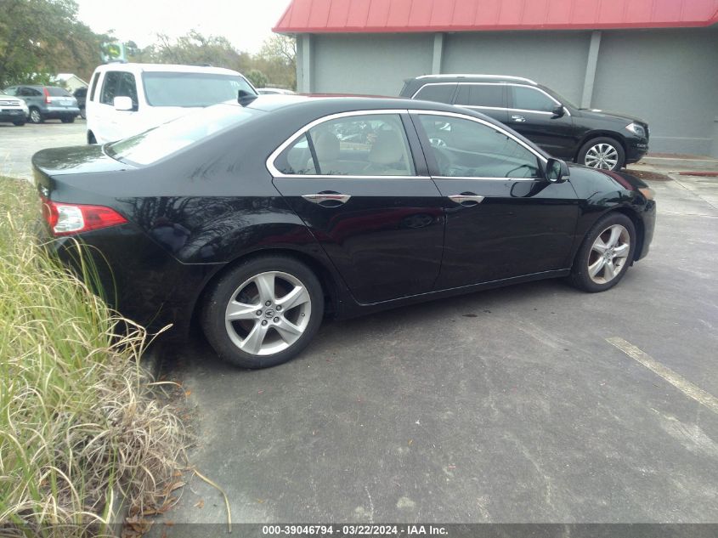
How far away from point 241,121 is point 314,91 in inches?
612

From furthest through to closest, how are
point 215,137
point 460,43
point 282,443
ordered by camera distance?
point 460,43
point 215,137
point 282,443

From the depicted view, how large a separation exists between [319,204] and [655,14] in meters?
14.4

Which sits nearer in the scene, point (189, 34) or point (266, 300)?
point (266, 300)

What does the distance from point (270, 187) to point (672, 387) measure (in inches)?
108

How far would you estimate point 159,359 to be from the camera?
3.49 m

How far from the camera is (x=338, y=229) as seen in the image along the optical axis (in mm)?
3383

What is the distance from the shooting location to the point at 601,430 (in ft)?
9.52

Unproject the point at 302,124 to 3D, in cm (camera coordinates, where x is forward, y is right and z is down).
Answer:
(336, -35, -89)

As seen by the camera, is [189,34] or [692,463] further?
[189,34]

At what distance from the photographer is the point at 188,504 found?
2.33 m

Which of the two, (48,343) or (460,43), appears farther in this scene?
(460,43)

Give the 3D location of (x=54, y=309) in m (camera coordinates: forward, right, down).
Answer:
(2.69, -1.50, 0.20)

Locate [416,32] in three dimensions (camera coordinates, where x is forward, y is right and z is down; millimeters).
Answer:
(15906, 1690, -6909)

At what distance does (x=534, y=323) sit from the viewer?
421 centimetres

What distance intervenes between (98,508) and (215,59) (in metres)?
48.6

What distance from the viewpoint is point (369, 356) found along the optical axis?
11.9ft

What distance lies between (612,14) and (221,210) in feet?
48.1

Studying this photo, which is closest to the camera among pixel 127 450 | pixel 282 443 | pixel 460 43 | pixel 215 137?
pixel 127 450

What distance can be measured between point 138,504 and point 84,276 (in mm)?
1211

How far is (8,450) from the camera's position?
2.01 m

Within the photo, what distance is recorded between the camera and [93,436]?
2246mm

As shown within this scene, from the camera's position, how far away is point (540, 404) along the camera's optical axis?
312cm
